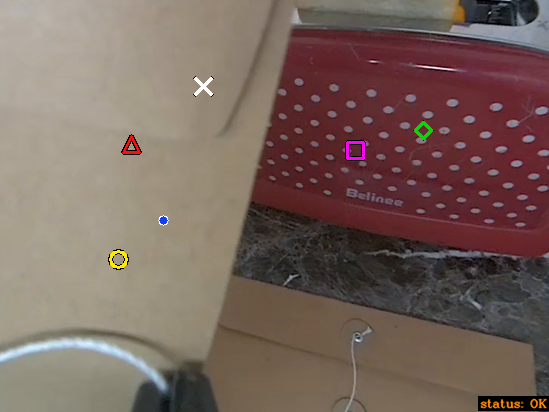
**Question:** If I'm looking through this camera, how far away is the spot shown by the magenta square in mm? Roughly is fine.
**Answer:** 396 mm.

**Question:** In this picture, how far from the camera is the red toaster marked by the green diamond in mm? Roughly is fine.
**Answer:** 365 mm.

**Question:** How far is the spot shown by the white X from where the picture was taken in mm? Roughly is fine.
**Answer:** 66 mm.

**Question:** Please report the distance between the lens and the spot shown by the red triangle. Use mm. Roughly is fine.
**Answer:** 71 mm.

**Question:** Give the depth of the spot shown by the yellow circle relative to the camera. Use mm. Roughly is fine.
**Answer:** 82 mm.

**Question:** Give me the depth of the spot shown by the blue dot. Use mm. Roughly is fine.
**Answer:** 79 mm.

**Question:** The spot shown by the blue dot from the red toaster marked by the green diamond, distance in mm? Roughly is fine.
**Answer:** 312 mm.

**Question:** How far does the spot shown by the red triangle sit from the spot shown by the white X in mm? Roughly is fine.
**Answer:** 14 mm.

